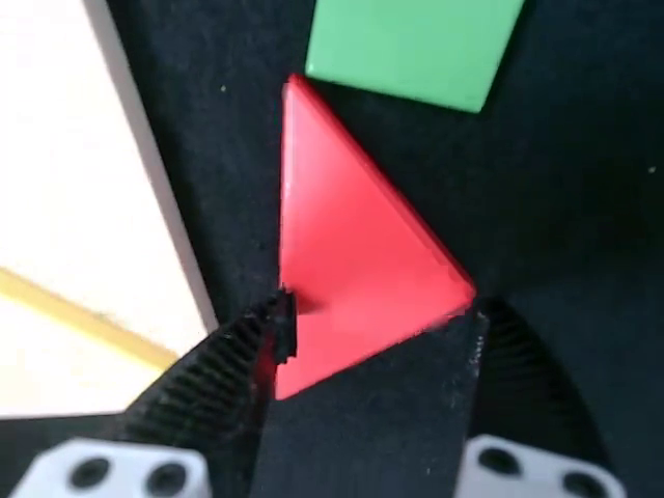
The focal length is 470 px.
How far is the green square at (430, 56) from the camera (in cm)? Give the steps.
Real size ≈ 3.6 cm
Opposite edges: (307, 56), (502, 56)
Size in the image = 502 - 307 = 195 px
Distance = focal length * real size / size in the image = 470 * 3.6 / 195 = 8.7 cm
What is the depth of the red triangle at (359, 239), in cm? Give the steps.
Real size ≈ 3.9 cm
Opposite edges: (280, 237), (439, 242)
Size in the image = sqrt((439 - 280)^2 + (242 - 237)^2) = 159 px
Distance = focal length * real size / size in the image = 470 * 3.9 / 159 = 11.5 cm
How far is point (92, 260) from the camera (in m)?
0.127
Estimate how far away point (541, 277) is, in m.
0.126
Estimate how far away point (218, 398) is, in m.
0.091
